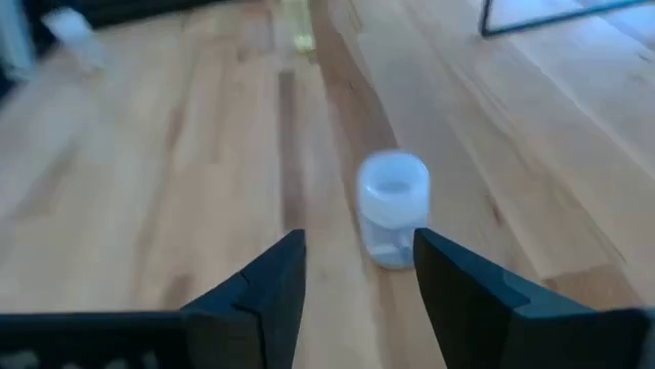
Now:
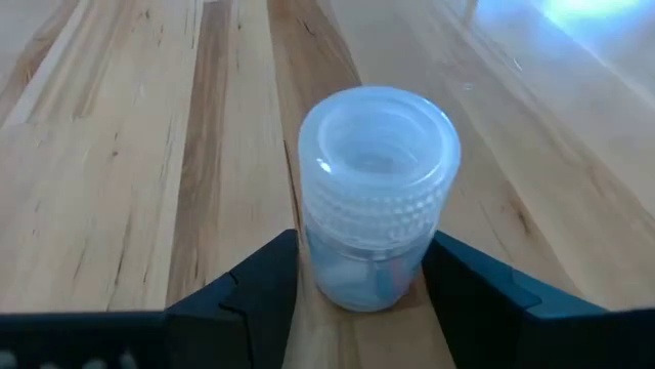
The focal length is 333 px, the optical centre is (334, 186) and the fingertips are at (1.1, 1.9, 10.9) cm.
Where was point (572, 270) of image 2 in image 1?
[529, 250]
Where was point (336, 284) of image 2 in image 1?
[378, 252]
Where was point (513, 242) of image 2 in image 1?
[488, 230]
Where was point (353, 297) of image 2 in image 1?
[387, 259]
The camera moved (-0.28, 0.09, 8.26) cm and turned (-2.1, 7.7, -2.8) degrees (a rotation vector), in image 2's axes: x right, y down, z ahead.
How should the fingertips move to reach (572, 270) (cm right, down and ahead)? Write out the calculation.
Match in image 1: (529, 250)
Lens distortion: small
Without the rotation = (529, 250) rotated by (2.1, -7.7, 2.8) degrees = (469, 241)
Disparity in x = 469 - 572 = -103 px
Pixels from centre = 469 - 334 = 135 px
Depth = (focal length · move right - pixels from centre · move ahead) / disparity = (333 · (-0.28) - 135 · 8.26) / (-103) = (-93.24 - 1115.1) / (-103) = -1208.34 / (-103) = 11.7 cm
Right of the camera = (x - centre x) · depth / focal length = (572 - 334) · 11.7 / 333 = 8.4 cm
Down from the camera = (y - centre y) · depth / focal length = (270 - 186) · 11.7 / 333 = 3.0 cm
Offset = (right, down, depth) - fingertips = (8.4, 3.0, 11.7) - (1.1, 1.9, 10.9) = (7.3, 1.1, 0.8) cm
Would the fingertips close on that exact spot? no
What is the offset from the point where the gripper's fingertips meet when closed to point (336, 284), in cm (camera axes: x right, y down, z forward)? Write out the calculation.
Match in image 1: (378, 252)
Lens distortion: small
Without the rotation = (378, 252) rotated by (2.1, -7.7, 2.8) degrees = (330, 240)
Disparity in y = 240 - 284 = -44 px
Pixels from centre = 240 - 186 = 54 px
Depth = (focal length · move down - pixels from centre · move ahead) / disparity = (333 · 0.09 - 54 · 8.26) / (-44) = (29.97 - 446.04) / (-44) = -416.07 / (-44) = 9.5 cm
Right of the camera = (x - centre x) · depth / focal length = (336 - 334) · 9.5 / 333 = 0.1 cm
Down from the camera = (y - centre y) · depth / focal length = (284 - 186) · 9.5 / 333 = 2.8 cm
Offset = (right, down, depth) - fingertips = (0.1, 2.8, 9.5) - (1.1, 1.9, 10.9) = (-1.0, 0.9, -1.4) cm
Would the fingertips close on that exact spot? yes
